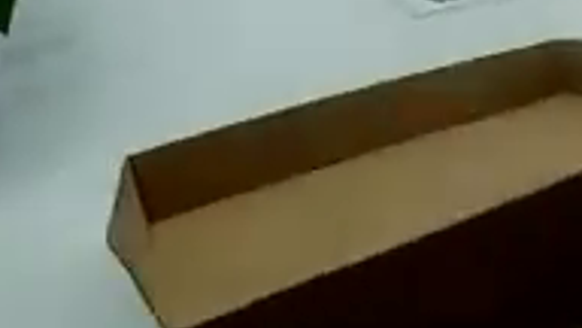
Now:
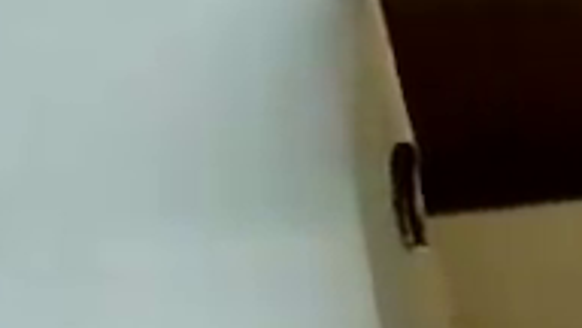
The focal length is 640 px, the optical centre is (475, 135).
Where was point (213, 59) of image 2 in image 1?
out of view
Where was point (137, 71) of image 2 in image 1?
out of view
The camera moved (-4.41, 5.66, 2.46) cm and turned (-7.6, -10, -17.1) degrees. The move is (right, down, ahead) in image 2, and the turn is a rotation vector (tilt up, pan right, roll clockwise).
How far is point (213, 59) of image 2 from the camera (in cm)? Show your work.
In image 1: out of view, so can't triangulate
Estimated depth ~ 28.2 cm
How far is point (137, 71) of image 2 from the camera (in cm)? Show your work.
In image 1: out of view, so can't triangulate
Estimated depth ~ 26.8 cm
